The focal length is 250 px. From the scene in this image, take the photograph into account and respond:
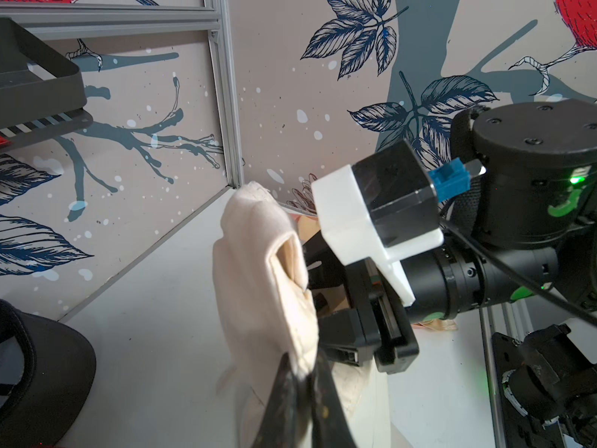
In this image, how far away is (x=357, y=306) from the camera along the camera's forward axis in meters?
0.16

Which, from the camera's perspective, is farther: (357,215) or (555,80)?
(555,80)

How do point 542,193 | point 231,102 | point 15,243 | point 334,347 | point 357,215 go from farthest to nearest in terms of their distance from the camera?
point 231,102, point 15,243, point 334,347, point 542,193, point 357,215

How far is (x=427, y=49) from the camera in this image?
47.2 cm

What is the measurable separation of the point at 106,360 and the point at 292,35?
0.69m

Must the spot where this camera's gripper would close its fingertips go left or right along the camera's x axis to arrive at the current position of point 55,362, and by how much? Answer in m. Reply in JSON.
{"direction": "left", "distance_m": 0.351}

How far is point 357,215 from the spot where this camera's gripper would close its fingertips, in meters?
0.06

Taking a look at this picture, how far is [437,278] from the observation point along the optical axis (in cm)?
16.7

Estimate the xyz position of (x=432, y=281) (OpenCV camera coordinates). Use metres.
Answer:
(0.088, 0.035, 0.167)

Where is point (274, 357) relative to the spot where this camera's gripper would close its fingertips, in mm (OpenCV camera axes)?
(-9, 0, 3)

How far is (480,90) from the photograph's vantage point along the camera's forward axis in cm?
47.4

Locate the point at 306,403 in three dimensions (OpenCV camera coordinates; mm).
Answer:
(3, 52, 79)

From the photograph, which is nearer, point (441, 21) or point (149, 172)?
point (441, 21)

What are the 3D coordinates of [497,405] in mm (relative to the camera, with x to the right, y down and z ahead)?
(312, 265, 398)

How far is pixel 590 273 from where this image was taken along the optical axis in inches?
5.76

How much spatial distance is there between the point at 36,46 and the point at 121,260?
0.41m

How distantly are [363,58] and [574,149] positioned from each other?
50.7 centimetres

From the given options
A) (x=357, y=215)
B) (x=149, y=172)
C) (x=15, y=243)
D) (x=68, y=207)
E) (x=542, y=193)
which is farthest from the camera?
(x=149, y=172)

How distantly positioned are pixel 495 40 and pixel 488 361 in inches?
20.67

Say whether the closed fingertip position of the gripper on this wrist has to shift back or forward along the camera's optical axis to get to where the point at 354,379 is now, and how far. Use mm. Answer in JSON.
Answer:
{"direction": "forward", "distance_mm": 85}

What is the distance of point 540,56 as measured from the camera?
41.7 centimetres

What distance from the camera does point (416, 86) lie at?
0.51 m

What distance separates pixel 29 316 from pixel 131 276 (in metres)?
0.18

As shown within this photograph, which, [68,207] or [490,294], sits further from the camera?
[68,207]

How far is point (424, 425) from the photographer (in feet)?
1.24

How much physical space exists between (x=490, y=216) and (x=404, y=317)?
0.248ft

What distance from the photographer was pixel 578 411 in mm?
324
